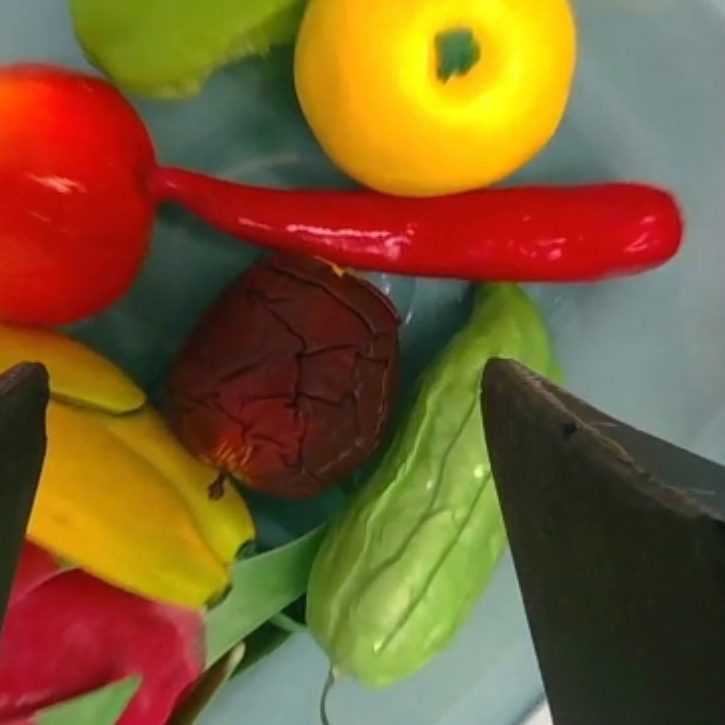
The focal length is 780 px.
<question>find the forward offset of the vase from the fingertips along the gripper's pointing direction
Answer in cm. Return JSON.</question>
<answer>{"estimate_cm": null}</answer>
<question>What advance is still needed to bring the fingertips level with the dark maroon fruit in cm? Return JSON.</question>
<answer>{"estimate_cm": 3.3}</answer>
